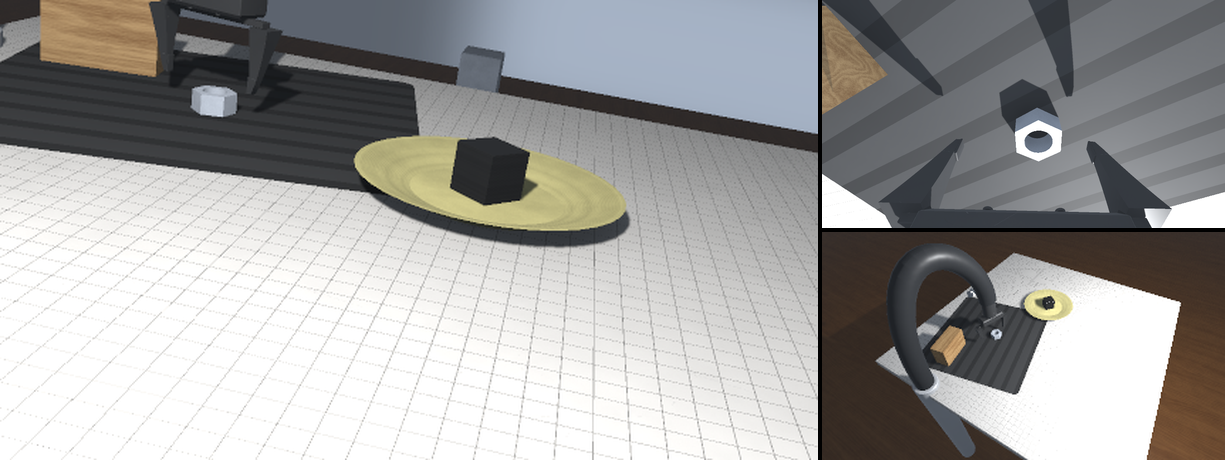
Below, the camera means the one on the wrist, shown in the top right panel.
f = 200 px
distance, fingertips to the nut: 2.6 cm
